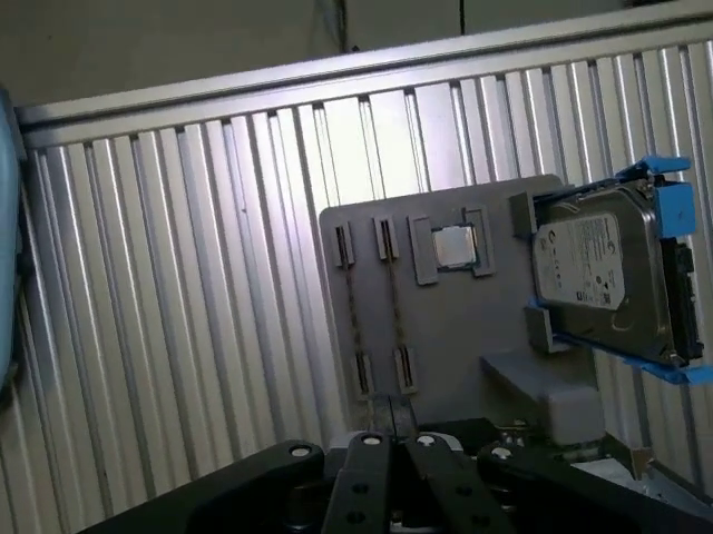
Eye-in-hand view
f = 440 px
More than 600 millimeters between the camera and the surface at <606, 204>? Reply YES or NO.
NO
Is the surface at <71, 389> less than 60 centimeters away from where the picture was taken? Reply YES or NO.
YES
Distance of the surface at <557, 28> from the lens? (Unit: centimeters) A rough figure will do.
The surface at <557, 28> sits about 37 centimeters away.
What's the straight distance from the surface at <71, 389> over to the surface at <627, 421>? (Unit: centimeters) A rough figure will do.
About 48 centimeters, straight-line.
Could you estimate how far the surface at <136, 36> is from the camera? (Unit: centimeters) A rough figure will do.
Around 91 centimeters.
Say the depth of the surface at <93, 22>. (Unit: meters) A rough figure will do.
I'd say 0.91 meters.
